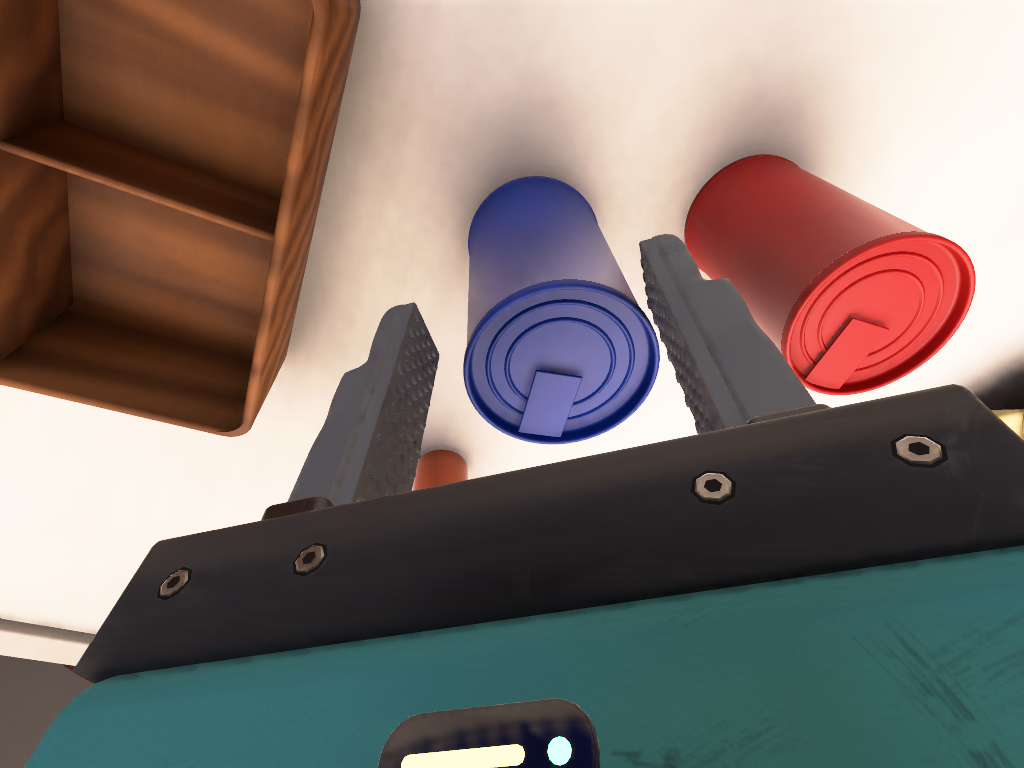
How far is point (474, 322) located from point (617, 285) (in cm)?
4.1

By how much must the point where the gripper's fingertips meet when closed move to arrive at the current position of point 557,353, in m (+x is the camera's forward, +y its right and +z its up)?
(-0.003, 0.007, -0.015)

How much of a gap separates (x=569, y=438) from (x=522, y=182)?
104 mm

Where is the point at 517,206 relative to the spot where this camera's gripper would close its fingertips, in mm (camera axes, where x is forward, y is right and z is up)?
(33, -4, 39)

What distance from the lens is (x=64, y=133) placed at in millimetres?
174

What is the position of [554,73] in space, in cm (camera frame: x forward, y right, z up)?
(18.8, 1.5, 11.1)

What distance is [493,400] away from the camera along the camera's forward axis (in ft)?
0.516

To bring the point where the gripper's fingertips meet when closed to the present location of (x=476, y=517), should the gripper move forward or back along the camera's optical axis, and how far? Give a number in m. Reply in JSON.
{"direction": "back", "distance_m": 0.086}

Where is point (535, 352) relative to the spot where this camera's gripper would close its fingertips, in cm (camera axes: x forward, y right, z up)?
(-0.3, 0.1, -1.5)

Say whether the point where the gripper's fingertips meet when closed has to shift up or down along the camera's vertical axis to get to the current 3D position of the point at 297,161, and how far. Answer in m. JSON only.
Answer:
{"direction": "up", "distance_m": 0.039}

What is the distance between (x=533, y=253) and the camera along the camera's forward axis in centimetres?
15.0

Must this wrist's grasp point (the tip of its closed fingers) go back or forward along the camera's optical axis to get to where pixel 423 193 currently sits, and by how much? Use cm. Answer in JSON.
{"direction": "forward", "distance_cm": 5.8}

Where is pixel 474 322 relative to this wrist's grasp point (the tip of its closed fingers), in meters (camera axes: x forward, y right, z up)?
(-0.004, -0.016, -0.006)

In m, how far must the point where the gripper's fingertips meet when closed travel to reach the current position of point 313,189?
0.091

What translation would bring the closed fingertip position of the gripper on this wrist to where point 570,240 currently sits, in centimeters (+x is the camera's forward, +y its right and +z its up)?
(0.6, 1.2, 1.9)

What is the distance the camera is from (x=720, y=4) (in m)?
0.179

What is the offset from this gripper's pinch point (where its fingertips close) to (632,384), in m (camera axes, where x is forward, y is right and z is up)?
(0.006, 0.030, -0.024)

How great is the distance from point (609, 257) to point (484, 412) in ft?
0.202

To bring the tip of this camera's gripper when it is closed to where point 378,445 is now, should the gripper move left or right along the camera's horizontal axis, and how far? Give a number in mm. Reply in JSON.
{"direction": "left", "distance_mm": 33}

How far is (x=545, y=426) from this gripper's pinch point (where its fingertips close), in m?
0.039
